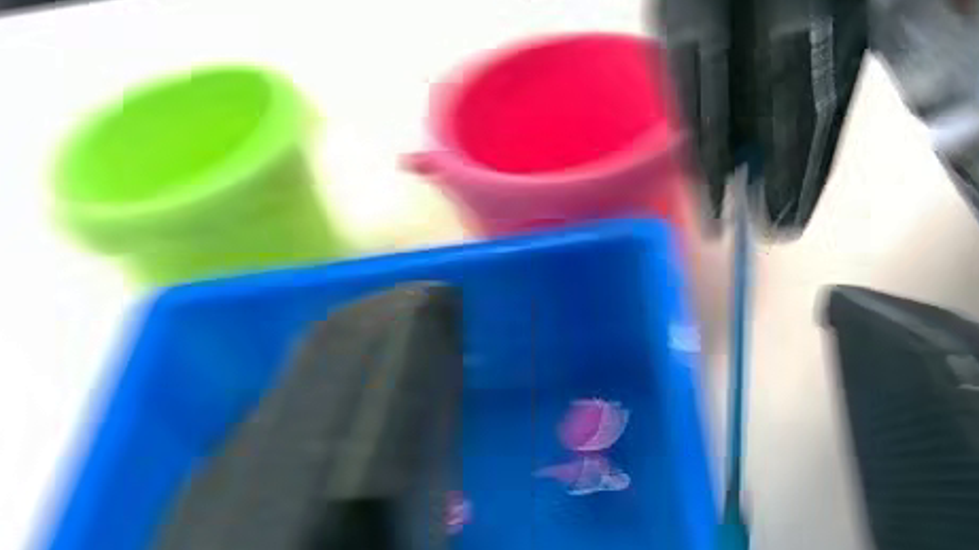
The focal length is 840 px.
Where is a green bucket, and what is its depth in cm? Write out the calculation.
Pixel: (213, 185)
Opposite edges: (56, 196), (306, 158)
Span in the image = sqrt((306 - 56)**2 + (196 - 158)**2) = 253 px
Actual span ~ 10.2 cm
Depth = focal length * actual span / span in the image = 840 * 10.2 / 253 = 33.9 cm
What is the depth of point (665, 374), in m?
0.268
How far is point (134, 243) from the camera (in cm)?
32.3
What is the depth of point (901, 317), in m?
0.082
